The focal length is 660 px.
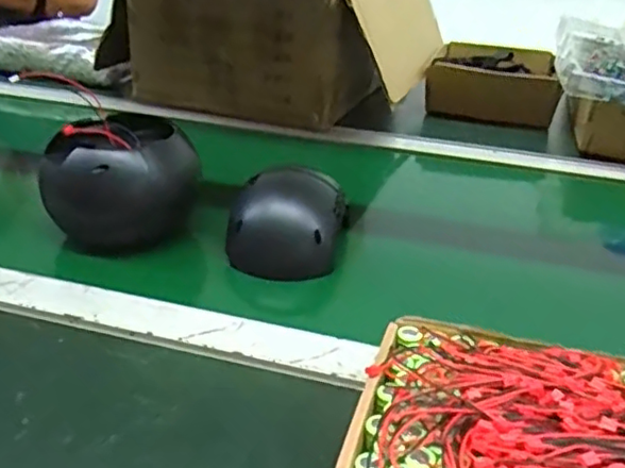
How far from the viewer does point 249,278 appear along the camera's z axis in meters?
0.567

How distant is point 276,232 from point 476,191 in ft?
1.492

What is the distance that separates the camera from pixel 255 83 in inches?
33.76

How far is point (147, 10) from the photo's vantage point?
2.880 feet

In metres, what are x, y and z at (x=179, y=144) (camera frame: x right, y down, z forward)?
(-0.115, -0.077, 0.568)

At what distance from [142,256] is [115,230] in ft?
0.139

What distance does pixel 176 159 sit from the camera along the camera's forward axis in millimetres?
564

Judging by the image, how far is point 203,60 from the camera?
878 mm

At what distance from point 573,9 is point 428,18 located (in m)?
1.399

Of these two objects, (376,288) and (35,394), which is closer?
(35,394)

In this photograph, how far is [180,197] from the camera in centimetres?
55.7

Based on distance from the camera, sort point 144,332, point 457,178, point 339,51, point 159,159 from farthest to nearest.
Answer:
1. point 457,178
2. point 339,51
3. point 159,159
4. point 144,332

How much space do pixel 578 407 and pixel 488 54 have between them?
832mm

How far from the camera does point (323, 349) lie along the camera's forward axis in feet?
1.450

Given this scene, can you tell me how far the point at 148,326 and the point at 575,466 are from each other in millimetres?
292

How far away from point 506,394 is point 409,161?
65.2 cm

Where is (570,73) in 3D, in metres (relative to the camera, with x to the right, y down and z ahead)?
(0.307, -0.190, 0.786)

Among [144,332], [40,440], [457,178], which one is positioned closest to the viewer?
[40,440]

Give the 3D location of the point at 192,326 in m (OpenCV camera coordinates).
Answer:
(-0.083, 0.063, 0.456)

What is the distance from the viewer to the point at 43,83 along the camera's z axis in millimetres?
986

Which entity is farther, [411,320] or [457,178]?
[457,178]

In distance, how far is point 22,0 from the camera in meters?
1.299

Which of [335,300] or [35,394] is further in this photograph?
[335,300]
